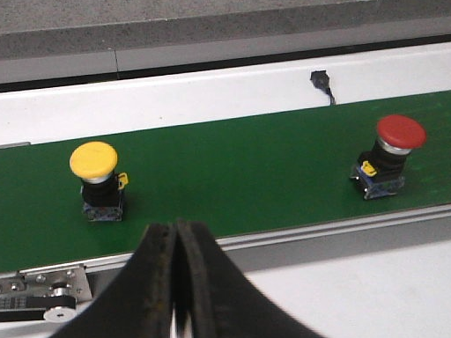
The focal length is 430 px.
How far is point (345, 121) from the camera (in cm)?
46.7
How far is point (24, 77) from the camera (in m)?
0.620
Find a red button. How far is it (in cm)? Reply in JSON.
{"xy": [400, 131], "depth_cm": 36.8}
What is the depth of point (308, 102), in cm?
59.1
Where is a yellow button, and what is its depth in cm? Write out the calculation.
Position in the image: (93, 160)
Opposite edges: (70, 160), (117, 160)
Apparent size = 117 − 70 = 47 px
Physical size ≈ 3.9 cm
Distance from the camera = focal length × physical size ÷ apparent size = 430 × 3.9 ÷ 47 = 35.7 cm
